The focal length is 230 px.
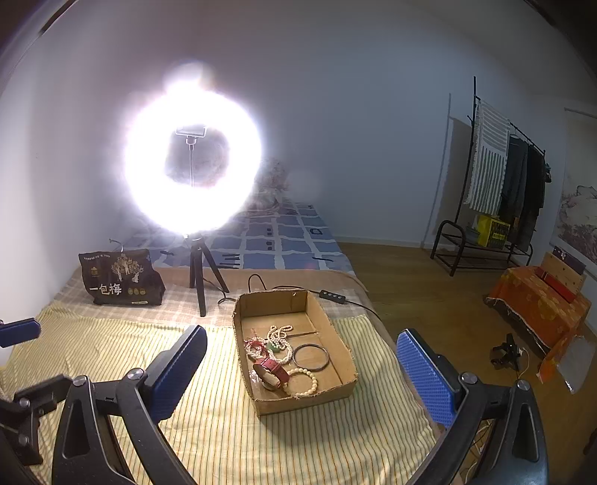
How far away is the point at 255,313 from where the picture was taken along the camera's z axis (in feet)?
1.659

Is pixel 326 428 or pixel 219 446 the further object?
pixel 326 428

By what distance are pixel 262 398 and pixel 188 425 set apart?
13.3 cm

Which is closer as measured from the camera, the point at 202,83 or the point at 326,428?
the point at 326,428

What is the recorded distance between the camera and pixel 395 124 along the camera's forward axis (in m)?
1.517

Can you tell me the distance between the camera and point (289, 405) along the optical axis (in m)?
0.290

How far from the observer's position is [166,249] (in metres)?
0.801

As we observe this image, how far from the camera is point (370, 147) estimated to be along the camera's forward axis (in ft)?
5.275

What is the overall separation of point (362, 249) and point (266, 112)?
1324 millimetres

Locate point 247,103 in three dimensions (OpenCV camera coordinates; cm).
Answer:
(-38.2, -114.4, 136.9)

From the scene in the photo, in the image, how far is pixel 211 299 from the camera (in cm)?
55.3

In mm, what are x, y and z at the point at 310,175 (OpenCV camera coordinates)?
(81, -642, 1678)

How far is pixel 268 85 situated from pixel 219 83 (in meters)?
0.382

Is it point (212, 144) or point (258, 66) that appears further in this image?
point (258, 66)

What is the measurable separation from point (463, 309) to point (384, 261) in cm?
72.0

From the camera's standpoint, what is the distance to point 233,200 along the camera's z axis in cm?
44.5

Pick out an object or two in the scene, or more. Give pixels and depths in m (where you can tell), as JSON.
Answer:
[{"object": "cream bead bracelet", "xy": [307, 381]}, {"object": "wooden floor", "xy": [448, 317], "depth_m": 1.073}, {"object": "pearl necklace", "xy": [281, 336]}, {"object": "open cardboard box", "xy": [338, 338], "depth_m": 0.394}, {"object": "dark bangle", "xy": [312, 357]}, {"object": "red-strapped watch", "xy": [274, 371], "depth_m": 0.315}]

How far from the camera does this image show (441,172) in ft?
5.654
